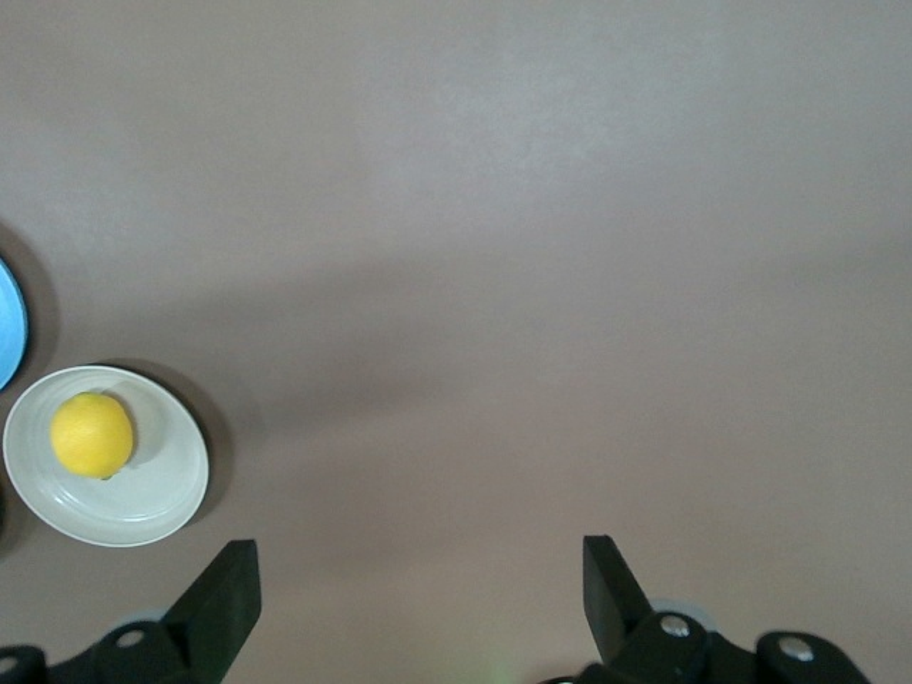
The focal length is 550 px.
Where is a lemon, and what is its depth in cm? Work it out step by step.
Position in the image: (90, 426)
Opposite edges: (91, 392), (91, 476)
Size in the image = 476 - 392 = 84 px
Physical size ≈ 7.9 cm
Distance = focal length × physical size / size in the image = 550 × 7.9 / 84 = 51.7 cm
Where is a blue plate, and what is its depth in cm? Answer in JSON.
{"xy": [14, 321], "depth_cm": 51.7}
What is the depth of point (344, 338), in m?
0.54
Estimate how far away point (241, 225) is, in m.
0.51
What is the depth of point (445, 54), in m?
0.48
